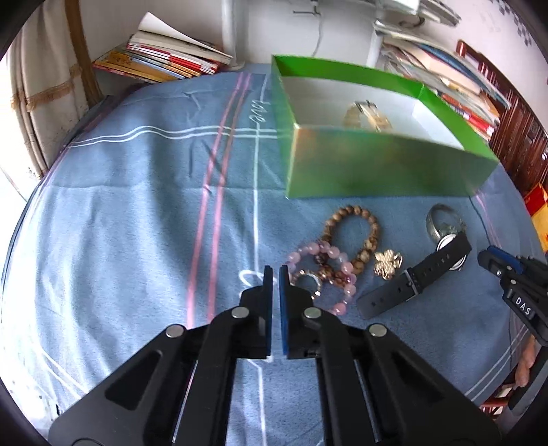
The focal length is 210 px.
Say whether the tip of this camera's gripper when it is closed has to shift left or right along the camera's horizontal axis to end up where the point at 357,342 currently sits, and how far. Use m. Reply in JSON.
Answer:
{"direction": "right", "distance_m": 0.032}

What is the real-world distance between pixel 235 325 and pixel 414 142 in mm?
165

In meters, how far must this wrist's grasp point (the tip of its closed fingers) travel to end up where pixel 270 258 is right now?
0.020

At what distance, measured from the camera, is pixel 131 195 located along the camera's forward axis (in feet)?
0.579

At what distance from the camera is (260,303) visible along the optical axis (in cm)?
8.7

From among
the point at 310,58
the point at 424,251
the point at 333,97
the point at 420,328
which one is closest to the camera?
the point at 420,328

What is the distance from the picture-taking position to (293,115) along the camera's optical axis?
124mm

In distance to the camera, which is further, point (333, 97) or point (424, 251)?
point (333, 97)

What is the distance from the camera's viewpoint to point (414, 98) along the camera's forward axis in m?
0.272

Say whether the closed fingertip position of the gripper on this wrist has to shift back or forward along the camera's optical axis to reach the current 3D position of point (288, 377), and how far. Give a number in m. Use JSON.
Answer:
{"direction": "back", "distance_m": 0.027}

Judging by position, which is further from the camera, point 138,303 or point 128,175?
point 128,175

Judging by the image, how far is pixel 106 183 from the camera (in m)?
0.187

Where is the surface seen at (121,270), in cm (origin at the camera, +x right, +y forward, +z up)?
(-12.5, 13.6, -4.3)

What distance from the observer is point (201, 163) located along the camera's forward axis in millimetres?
203

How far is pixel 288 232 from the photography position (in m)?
0.162

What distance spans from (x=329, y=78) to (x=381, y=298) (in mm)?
294

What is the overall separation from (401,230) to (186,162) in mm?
222

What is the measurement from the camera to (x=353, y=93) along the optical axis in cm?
27.7

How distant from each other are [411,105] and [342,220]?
30.5cm

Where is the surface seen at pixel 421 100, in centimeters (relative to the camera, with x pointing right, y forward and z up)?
(26.6, 26.6, 21.2)

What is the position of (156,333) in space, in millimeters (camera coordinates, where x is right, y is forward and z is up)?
(-81, 113, -80)

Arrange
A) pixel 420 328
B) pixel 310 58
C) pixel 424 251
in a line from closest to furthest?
1. pixel 420 328
2. pixel 424 251
3. pixel 310 58

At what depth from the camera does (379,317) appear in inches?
4.94

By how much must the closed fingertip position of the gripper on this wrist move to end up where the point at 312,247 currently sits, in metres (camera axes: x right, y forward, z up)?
(0.028, 0.018, 0.014)

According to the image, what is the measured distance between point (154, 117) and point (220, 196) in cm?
20.6

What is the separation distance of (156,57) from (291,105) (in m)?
0.378

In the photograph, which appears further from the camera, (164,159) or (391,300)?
(164,159)
